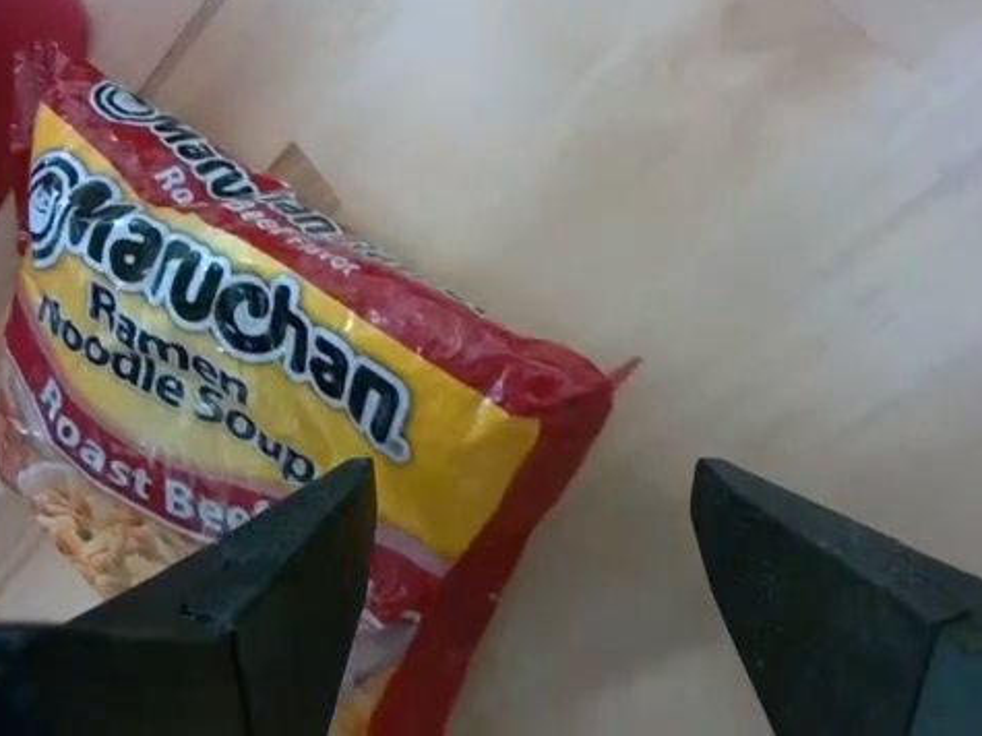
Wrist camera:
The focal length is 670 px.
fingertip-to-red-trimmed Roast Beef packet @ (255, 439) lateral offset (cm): 5.0 left
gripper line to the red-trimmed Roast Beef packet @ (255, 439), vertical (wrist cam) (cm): 0.3 up
